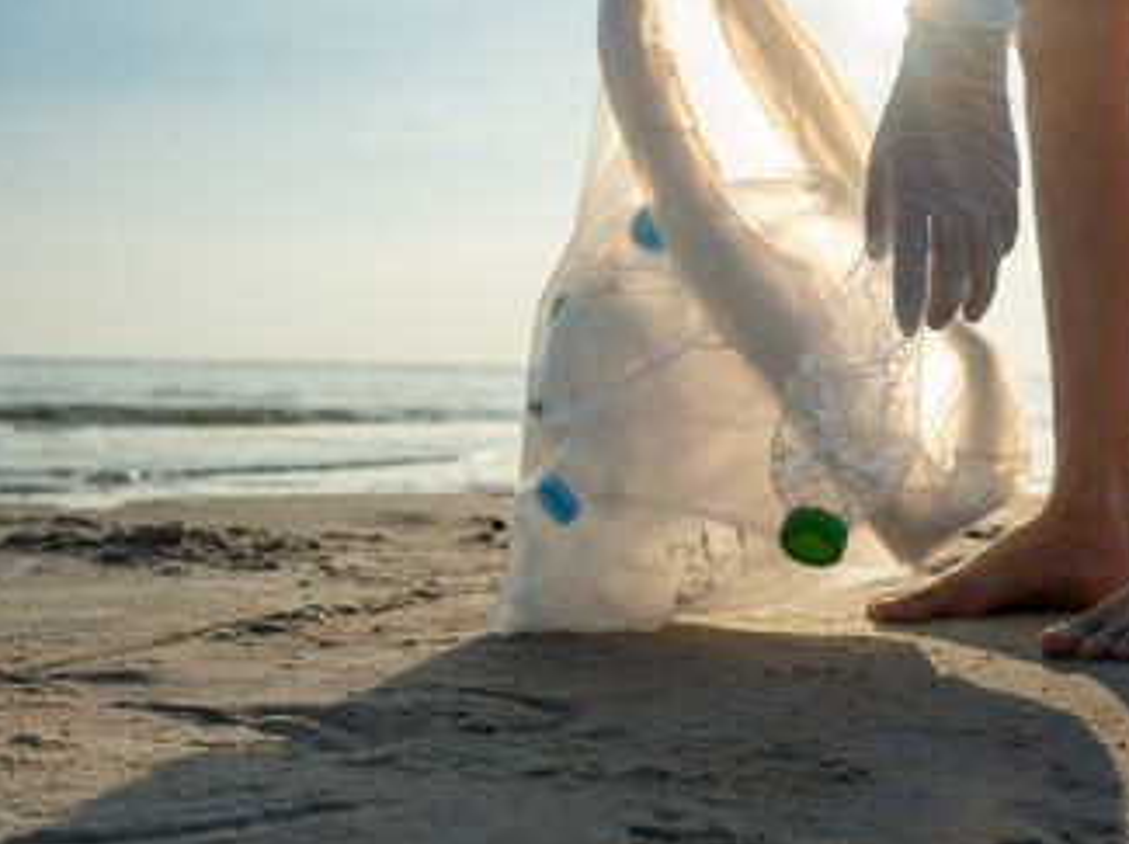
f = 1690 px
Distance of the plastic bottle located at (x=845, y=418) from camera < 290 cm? yes
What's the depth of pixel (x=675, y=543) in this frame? approx. 132 cm
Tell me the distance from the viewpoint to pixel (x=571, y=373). approx. 129 cm
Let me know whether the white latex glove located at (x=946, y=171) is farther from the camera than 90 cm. yes
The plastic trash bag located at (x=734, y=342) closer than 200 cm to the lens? yes
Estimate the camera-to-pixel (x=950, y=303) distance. approx. 115 cm
